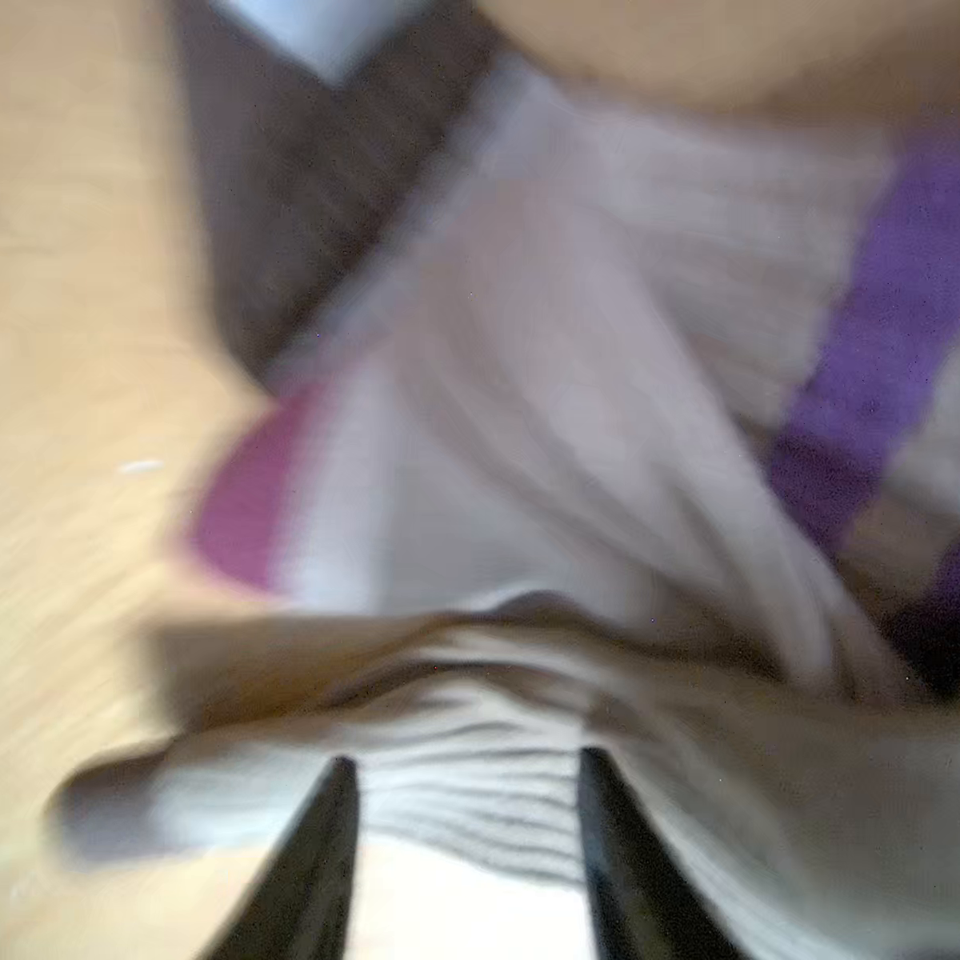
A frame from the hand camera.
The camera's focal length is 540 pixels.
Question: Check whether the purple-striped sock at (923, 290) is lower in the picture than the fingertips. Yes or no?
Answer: no

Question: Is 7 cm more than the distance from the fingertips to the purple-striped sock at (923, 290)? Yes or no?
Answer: no

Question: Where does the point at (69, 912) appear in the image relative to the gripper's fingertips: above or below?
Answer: below

